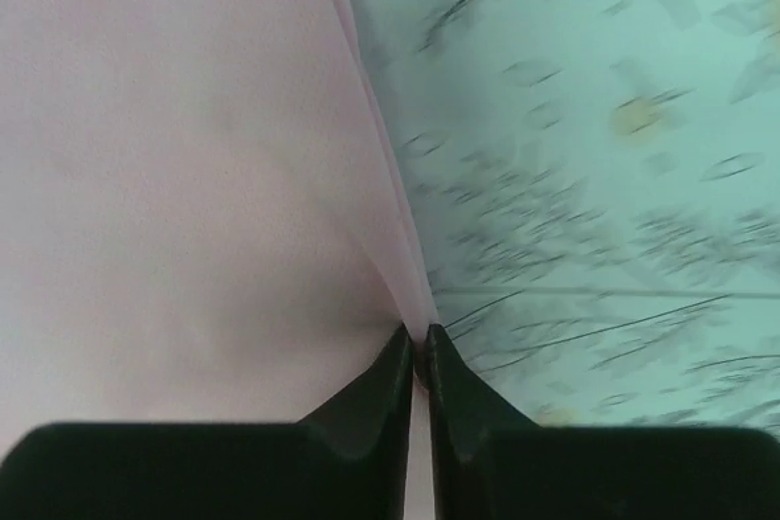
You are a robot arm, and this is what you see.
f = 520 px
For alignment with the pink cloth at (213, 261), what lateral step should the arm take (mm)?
59 mm to the left

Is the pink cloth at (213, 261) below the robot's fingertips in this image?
no

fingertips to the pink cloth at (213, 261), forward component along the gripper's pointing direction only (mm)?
17 mm

